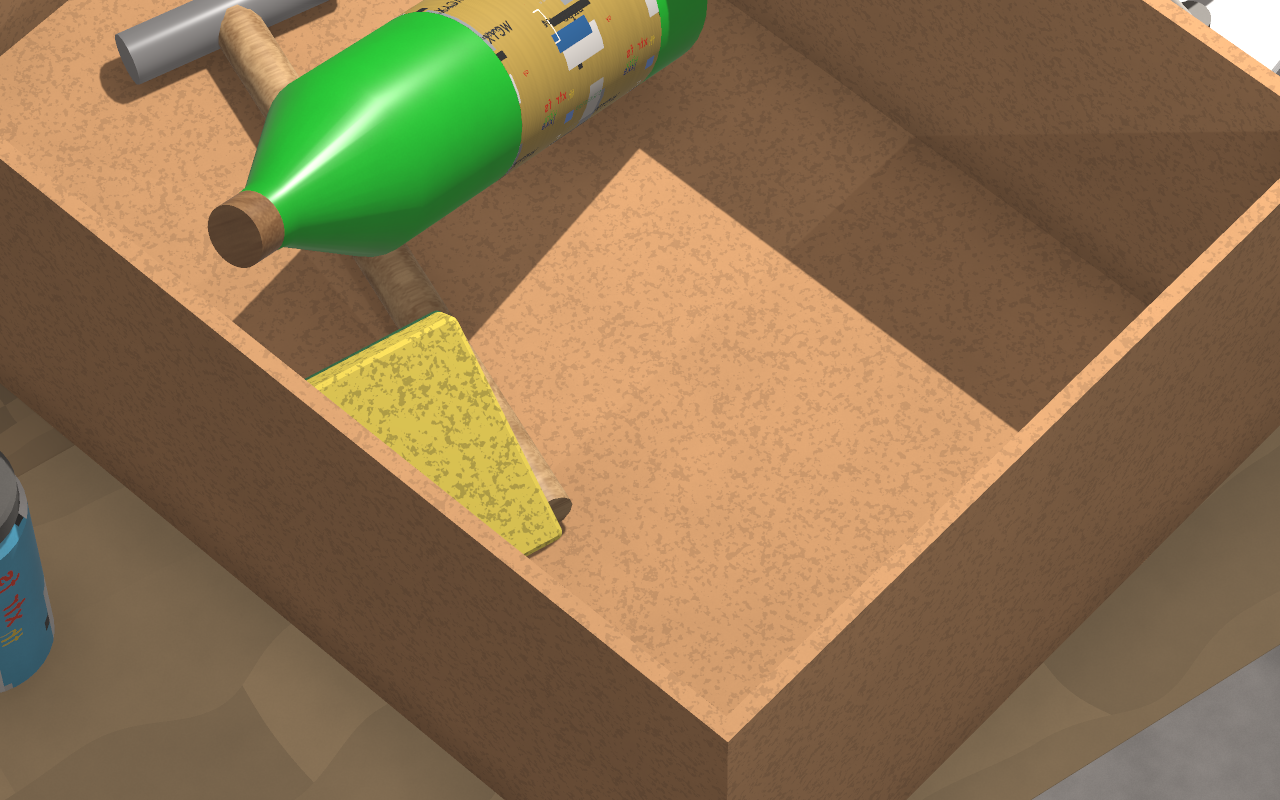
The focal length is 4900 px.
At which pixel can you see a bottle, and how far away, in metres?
(437,116), 2.176 metres

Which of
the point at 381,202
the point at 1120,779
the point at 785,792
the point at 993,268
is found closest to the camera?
the point at 785,792

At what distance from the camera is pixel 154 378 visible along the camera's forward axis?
6.997 feet

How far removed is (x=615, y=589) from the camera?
2.223 meters

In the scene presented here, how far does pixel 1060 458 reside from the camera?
6.715 ft

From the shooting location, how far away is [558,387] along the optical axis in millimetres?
2281

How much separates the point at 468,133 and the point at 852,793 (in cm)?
34.5

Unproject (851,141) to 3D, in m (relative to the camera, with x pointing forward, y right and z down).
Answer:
(2.354, 0.102, -0.124)

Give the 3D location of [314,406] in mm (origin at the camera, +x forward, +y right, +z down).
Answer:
(2021, -134, 3)

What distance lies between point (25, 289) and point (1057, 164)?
481 millimetres

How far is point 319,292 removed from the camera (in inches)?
90.97

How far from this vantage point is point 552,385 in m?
2.282

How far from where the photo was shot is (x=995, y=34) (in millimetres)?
2236

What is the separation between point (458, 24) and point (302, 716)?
32.0 cm

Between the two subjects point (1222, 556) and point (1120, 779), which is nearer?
point (1222, 556)

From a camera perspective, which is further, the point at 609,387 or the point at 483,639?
the point at 609,387

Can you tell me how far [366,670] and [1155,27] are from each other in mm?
451

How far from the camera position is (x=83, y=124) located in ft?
7.754
